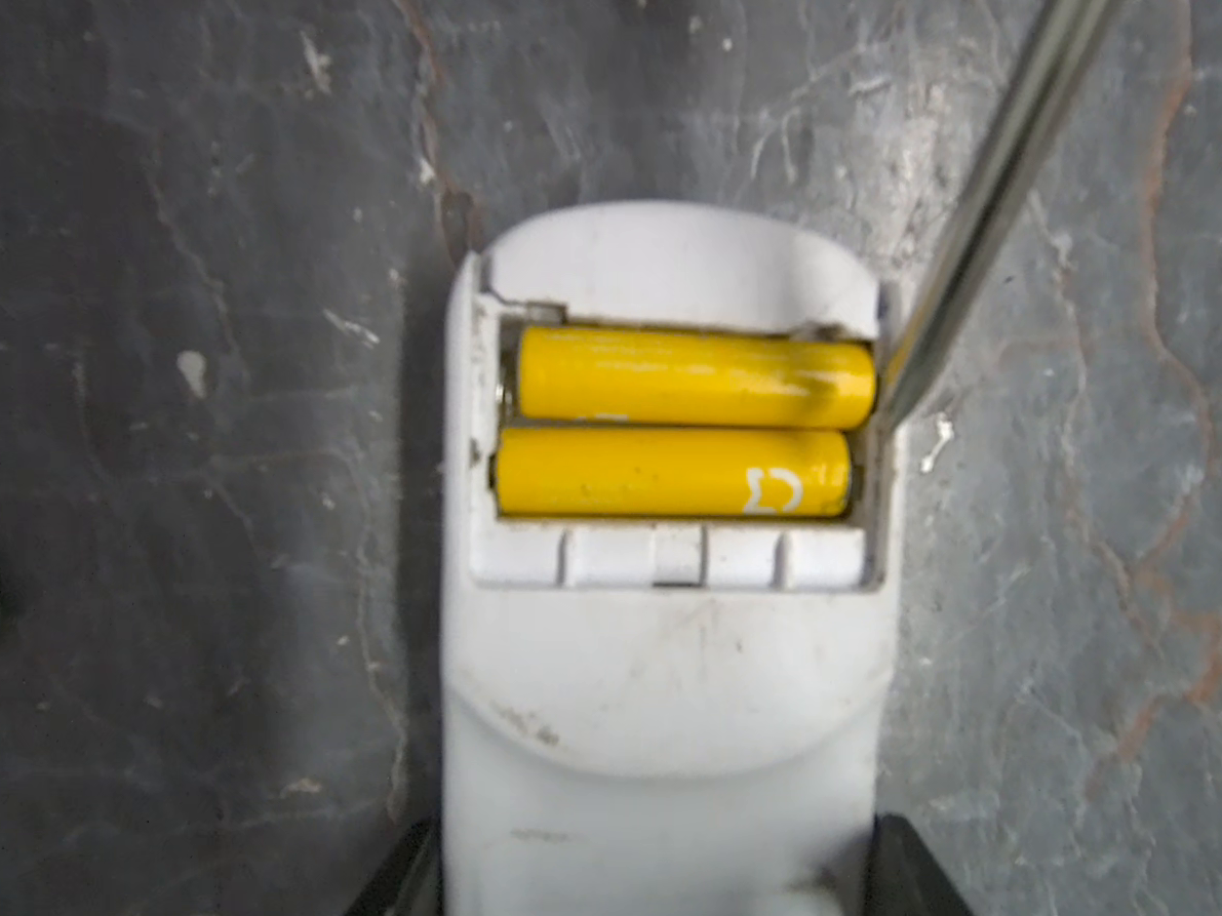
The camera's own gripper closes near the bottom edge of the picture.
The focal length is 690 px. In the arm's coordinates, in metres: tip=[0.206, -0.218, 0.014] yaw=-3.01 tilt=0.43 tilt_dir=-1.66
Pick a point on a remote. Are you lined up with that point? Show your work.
Remote: at (668, 728)
Spot straight below the gripper: (648, 870)
Offset right in the image ≈ 0.001 m
Offset up in the image ≈ 0.024 m
Image right, in the arm's axes = (cos(yaw), sin(yaw)) = (cos(-3.01), sin(-3.01)) = (-0.991, -0.131)
Image up, in the arm's axes = (-sin(yaw), cos(yaw)) = (0.131, -0.991)
Move = offset right × image right + offset up × image up = 0.001 × (-0.991, -0.131) + 0.024 × (0.131, -0.991) = (0.002, -0.024) m
New position = tip + move = (0.206, -0.218) + (0.002, -0.024) = (0.208, -0.242) m
Distance to move = √(0.002² + (-0.024)²) = 0.024 m
Lined up (within 0.02 m)? 0.024 ≥ 0.02, so no
